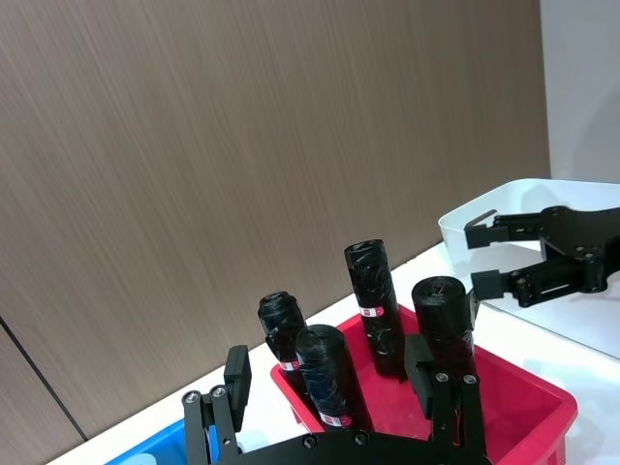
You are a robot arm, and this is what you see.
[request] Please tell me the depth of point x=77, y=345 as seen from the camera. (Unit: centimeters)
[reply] Looks like 48.9 centimeters.
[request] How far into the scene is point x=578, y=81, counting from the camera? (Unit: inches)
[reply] Estimated at 28.7 inches.
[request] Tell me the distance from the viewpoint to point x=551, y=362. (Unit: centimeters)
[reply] It's about 41.5 centimeters away.
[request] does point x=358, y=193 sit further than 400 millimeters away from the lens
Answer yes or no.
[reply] Yes.
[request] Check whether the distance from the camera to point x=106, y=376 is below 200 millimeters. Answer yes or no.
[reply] No.
